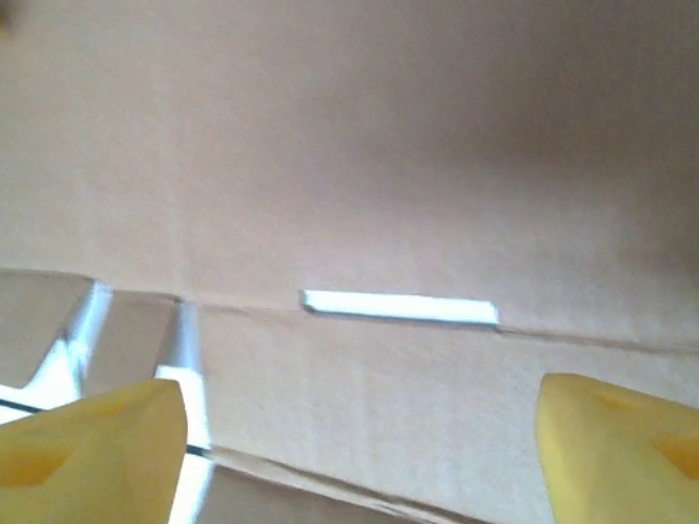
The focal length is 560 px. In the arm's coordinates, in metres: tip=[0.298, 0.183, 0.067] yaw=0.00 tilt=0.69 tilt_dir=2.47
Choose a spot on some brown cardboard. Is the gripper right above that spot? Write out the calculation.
Brown cardboard: pixel (428, 75)
Spot straight below the gripper: (475, 328)
Error right in the image ≈ -0.011 m
Error up in the image ≈ 0.062 m
Image right, in the arm's axes = (cos(yaw), sin(yaw)) = (cos(0.00), sin(0.00)) = (1.000, 0.000)
Image up, in the arm's axes = (-sin(yaw), cos(yaw)) = (0.000, 1.000)
Move = error right · image right + error up · image up = -0.011 · (1.000, 0.000) + 0.062 · (0.000, 1.000) = (-0.011, 0.062) m
Target = tip + move = (0.298, 0.183) + (-0.011, 0.062) = (0.287, 0.245) m
Length of the move = √((-0.011)² + 0.062²) = 0.063 m
Lined up (within 0.02 m)? 0.063 ≥ 0.02, so no
